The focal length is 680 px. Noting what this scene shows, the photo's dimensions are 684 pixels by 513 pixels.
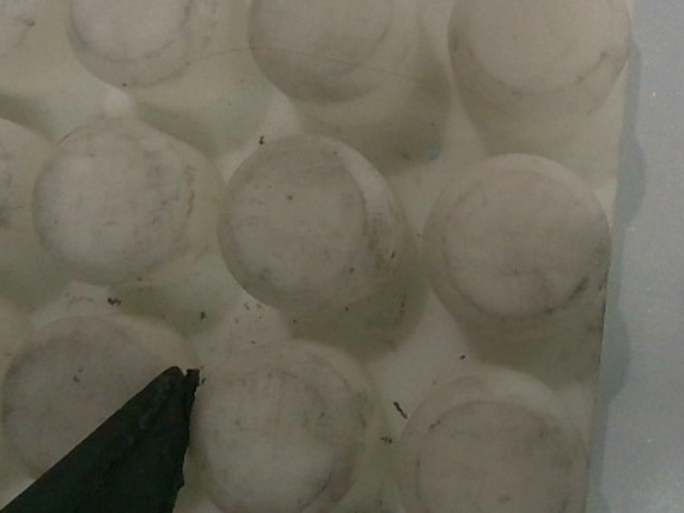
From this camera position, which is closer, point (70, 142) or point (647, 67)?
point (70, 142)

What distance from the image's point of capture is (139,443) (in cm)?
8.6

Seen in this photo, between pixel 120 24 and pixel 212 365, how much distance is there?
0.06 metres

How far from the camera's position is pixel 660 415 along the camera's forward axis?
0.411ft

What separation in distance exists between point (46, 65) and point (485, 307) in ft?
0.29

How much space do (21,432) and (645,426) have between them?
0.11 m

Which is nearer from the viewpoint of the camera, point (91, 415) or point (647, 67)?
point (91, 415)

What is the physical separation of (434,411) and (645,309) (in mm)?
56

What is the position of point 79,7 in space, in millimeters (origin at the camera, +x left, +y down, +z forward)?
(43, -41, 111)

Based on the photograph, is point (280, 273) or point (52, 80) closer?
point (280, 273)

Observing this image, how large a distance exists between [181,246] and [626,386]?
0.281 feet

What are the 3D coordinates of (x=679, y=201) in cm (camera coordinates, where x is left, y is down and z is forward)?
(-6.6, -1.1, 12.7)

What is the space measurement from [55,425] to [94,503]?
34 millimetres

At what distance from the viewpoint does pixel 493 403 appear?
0.309ft

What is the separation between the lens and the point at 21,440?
109mm

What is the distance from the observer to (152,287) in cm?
11.9

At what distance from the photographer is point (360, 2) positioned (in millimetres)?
101

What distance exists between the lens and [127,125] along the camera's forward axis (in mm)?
109

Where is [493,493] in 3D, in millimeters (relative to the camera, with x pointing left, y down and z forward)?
(-21, 32, 92)

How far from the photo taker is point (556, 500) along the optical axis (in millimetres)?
91

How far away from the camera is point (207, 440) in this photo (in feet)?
0.33
